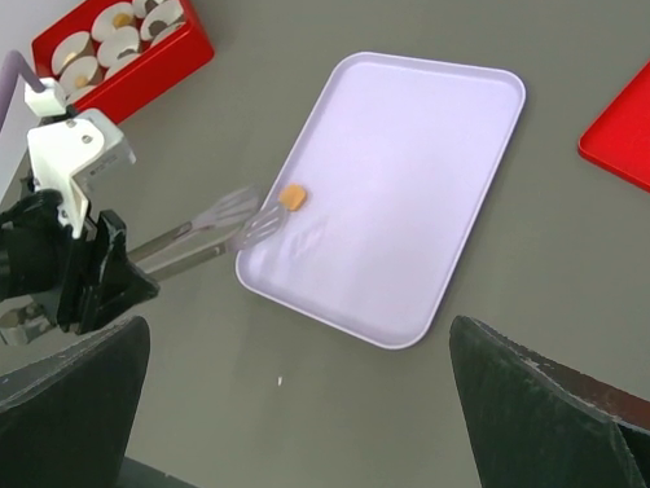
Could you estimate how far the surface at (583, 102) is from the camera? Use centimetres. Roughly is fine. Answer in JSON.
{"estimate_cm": 49}

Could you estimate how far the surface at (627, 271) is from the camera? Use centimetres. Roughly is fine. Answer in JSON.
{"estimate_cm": 42}

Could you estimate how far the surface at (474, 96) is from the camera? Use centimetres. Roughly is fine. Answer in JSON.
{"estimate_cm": 54}

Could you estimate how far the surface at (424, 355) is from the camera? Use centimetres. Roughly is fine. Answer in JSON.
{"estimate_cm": 45}

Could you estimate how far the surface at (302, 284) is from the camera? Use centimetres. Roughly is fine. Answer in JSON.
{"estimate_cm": 52}

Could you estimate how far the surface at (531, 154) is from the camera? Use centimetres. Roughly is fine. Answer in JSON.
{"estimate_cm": 49}

